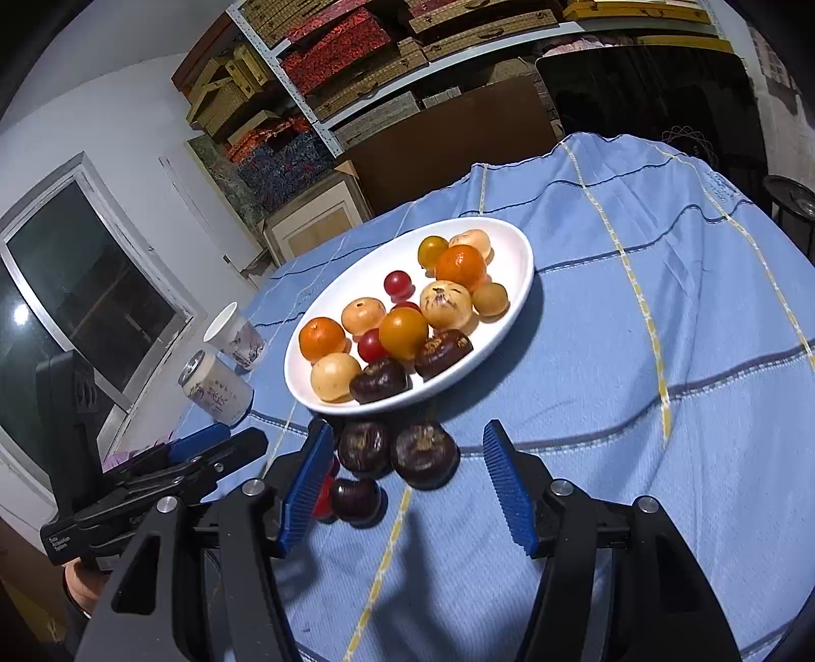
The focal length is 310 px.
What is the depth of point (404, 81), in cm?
88.5
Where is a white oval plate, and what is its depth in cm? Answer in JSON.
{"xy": [510, 267], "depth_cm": 25.8}
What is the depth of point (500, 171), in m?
0.45
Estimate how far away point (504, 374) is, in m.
0.21
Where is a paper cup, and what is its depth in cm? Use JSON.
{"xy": [230, 332], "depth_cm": 37.7}
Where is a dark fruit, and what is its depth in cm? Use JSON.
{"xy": [426, 453], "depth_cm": 17.4}
